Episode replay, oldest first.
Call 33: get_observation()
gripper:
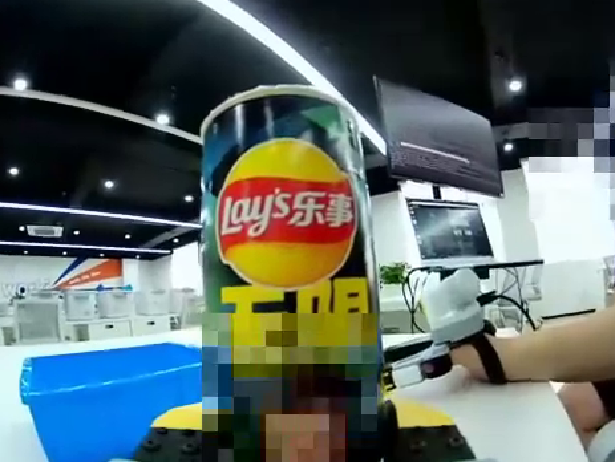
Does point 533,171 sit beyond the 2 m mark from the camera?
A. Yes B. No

A

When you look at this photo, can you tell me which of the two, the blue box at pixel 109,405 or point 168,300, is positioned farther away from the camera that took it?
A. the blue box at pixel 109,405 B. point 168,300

B

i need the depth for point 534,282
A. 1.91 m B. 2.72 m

B

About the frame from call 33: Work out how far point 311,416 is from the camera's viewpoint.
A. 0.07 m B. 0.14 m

A

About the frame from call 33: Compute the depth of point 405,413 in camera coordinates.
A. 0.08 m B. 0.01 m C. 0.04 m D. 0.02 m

A

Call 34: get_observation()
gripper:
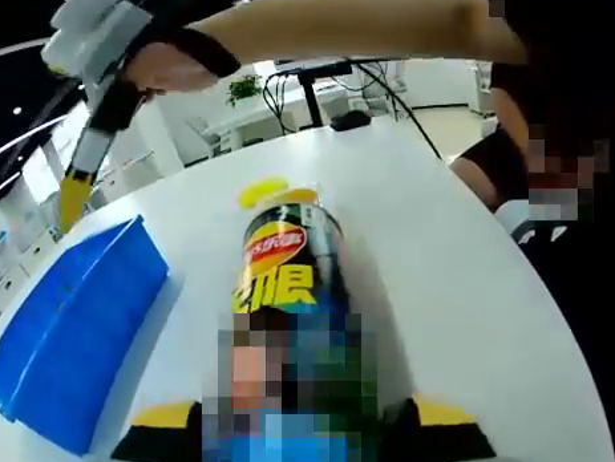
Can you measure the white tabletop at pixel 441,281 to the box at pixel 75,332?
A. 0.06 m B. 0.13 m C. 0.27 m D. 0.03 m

C

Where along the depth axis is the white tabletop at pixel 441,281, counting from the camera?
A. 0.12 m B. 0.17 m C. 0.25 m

B

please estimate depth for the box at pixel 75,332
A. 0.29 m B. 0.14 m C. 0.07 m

B

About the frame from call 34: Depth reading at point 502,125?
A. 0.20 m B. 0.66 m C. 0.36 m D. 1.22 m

B

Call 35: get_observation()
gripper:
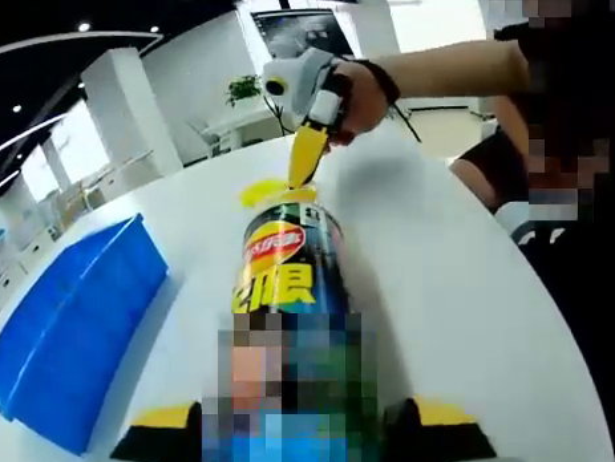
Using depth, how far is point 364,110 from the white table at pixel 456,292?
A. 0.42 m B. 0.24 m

B

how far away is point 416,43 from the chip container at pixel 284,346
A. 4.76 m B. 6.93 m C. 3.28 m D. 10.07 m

A

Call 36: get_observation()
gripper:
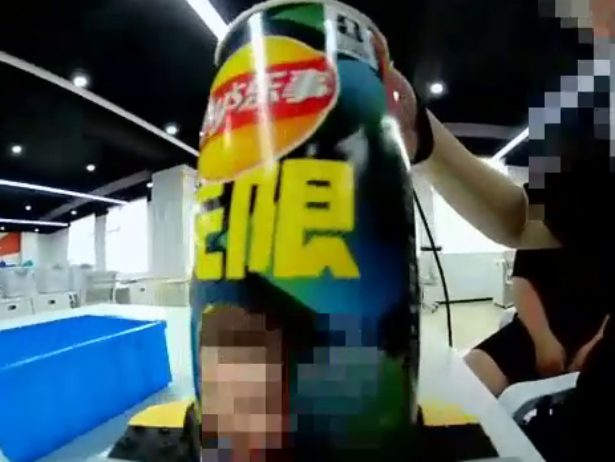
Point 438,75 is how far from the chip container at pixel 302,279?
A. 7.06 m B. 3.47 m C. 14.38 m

B

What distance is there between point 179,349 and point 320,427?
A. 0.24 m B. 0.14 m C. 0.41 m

C

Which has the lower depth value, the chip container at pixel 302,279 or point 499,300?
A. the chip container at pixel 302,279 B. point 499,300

A

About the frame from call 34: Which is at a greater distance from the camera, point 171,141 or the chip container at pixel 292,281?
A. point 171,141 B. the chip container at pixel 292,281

A

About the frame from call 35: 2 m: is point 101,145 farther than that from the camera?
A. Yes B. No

A

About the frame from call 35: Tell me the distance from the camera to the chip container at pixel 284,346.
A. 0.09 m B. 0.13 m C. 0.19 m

A

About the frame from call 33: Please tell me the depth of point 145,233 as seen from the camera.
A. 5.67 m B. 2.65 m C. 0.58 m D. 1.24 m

A

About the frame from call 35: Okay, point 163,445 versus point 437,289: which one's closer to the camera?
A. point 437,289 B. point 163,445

B

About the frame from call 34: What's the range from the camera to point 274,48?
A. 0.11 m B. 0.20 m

B

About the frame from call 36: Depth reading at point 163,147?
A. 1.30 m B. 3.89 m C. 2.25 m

B

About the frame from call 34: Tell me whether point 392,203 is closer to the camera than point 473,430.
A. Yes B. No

B

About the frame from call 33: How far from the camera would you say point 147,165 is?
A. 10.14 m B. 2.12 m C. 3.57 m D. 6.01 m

C

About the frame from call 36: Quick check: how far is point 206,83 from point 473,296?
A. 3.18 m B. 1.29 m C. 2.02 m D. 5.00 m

D

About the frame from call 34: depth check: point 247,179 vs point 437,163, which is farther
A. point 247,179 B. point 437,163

A

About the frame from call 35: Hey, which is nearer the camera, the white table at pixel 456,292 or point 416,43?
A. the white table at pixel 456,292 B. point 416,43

A

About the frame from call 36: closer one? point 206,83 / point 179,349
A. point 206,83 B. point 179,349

B

